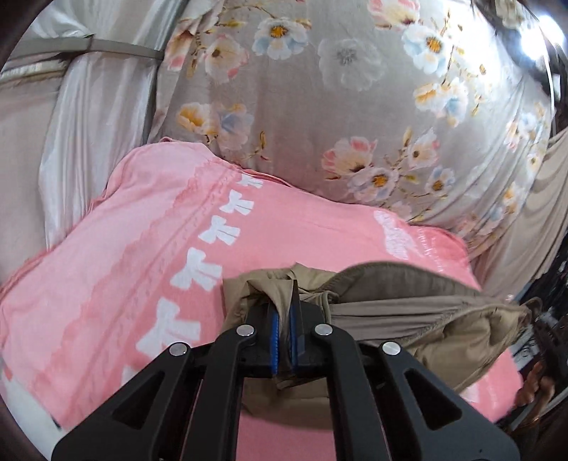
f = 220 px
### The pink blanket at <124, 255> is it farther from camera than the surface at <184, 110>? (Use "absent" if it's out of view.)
No

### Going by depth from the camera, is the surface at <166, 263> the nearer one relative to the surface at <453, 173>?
Yes

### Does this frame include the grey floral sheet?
Yes

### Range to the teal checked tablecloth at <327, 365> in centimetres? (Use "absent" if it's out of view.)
absent

